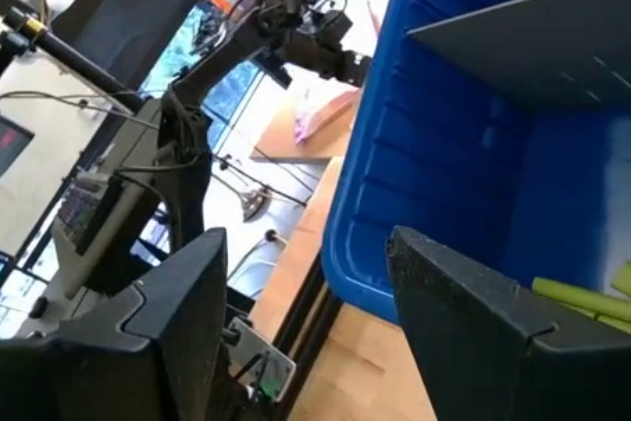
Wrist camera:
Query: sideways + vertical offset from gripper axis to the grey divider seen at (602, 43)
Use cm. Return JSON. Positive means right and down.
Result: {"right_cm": 21.3, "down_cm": -3.1}
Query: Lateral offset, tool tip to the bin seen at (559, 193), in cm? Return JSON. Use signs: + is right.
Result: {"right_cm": 25.3}
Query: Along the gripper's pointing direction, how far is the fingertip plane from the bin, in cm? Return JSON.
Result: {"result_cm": 28.1}
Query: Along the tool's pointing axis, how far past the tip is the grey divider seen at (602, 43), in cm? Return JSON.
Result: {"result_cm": 21.7}
